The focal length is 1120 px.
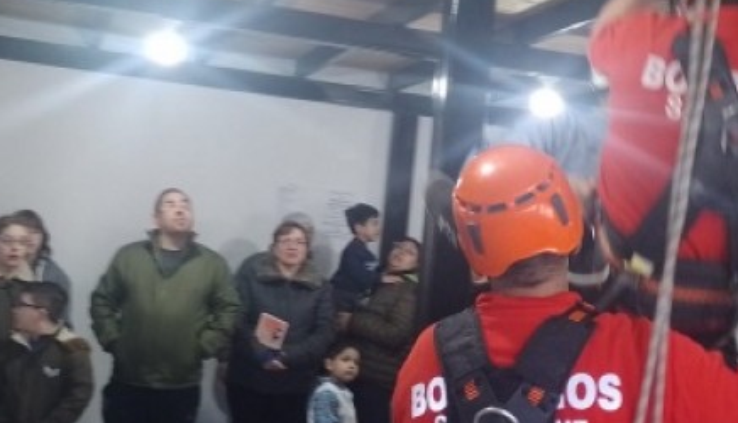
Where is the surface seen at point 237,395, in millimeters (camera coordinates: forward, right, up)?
(5954, -681, -956)

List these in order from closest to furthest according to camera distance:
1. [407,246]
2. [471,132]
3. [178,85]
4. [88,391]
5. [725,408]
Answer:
1. [725,408]
2. [471,132]
3. [88,391]
4. [407,246]
5. [178,85]

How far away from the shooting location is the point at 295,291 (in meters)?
5.93

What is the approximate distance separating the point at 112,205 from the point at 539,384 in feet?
19.5

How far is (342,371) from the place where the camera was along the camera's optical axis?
5986 mm

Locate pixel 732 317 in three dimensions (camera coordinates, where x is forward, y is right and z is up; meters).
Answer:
(2.06, 0.68, -0.20)

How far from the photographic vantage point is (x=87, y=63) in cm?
735

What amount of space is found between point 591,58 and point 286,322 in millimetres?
3902

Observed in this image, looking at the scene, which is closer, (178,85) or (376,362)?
(376,362)

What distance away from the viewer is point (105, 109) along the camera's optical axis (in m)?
7.42

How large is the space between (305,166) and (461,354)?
6.02 metres

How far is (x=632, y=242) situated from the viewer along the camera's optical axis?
213 centimetres

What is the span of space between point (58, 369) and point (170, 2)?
1770mm

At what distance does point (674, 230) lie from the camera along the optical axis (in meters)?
1.41

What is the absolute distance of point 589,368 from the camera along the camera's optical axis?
1.78 metres

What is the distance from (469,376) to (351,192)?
6112mm

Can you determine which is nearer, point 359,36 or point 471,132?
point 471,132

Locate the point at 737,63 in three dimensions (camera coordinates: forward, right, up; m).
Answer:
(2.00, 0.67, 0.27)

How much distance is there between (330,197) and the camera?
25.8ft

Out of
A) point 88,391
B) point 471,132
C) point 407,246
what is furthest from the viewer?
point 407,246

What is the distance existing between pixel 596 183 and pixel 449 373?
1.97 feet

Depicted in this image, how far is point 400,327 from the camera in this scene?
6.10m

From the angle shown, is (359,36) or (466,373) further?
(359,36)
